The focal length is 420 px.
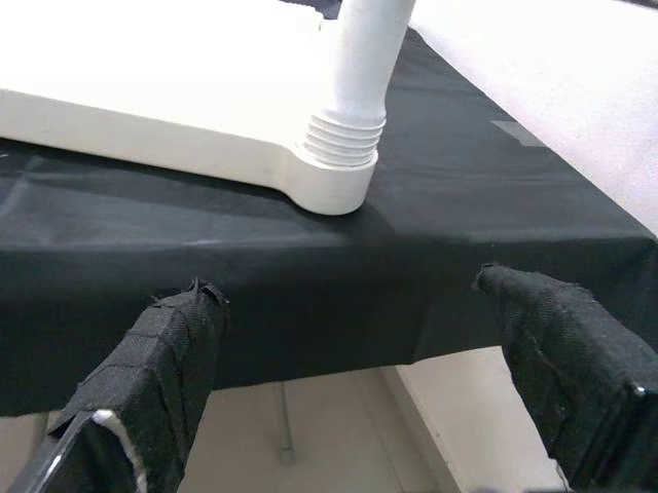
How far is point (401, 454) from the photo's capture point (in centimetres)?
85.6

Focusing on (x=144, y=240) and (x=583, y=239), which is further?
(x=583, y=239)

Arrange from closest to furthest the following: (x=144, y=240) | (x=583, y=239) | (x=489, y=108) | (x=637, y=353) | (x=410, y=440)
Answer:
(x=637, y=353)
(x=144, y=240)
(x=583, y=239)
(x=489, y=108)
(x=410, y=440)

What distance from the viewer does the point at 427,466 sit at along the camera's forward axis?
0.85 meters

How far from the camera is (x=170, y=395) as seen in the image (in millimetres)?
74

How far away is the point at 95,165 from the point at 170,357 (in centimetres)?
22.3

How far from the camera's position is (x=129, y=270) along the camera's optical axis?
0.21 metres

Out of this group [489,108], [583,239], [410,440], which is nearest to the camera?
[583,239]

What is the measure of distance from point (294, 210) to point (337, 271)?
48mm

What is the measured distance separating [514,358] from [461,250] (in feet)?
0.61

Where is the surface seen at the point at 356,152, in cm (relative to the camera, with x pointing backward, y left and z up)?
(-24.7, -1.4, 5.5)

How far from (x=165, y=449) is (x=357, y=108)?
0.652 ft

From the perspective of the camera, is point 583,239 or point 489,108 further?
point 489,108

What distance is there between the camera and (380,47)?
212 mm

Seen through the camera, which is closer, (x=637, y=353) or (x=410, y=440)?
(x=637, y=353)

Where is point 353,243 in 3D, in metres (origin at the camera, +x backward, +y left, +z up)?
(-0.245, -0.012, 0.002)

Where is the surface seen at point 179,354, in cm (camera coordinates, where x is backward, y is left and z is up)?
(-7.7, 2.8, -2.0)

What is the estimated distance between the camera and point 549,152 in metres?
0.43

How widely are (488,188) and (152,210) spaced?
0.25 metres

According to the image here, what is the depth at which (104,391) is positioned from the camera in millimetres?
63

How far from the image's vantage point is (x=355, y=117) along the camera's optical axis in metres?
0.23

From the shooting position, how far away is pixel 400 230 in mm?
264

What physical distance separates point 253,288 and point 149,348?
159 mm
